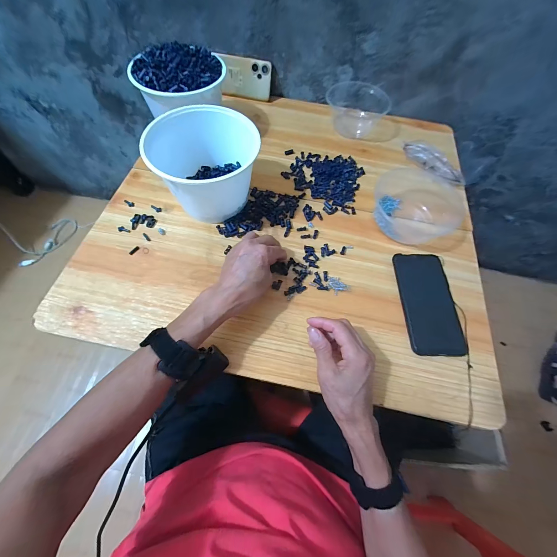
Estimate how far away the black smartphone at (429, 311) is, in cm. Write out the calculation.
Opposite edges: (418, 254), (441, 356)
Real size parallel to the image plane ≈ 16.1 cm
Apparent size = sqrt((441 - 418)^2 + (356 - 254)^2) = 105 px
Focal length ≈ 260 px
Distance = focal length * real size / apparent size = 260 * 16.1 / 105 = 39.9 cm
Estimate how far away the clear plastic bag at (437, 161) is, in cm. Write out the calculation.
Opposite edges: (403, 145), (464, 181)
Real size parallel to the image plane ≈ 14.4 cm
Apparent size = sqrt((464 - 403)^2 + (181 - 145)^2) = 71 px
Distance = focal length * real size / apparent size = 260 * 14.4 / 71 = 52.7 cm
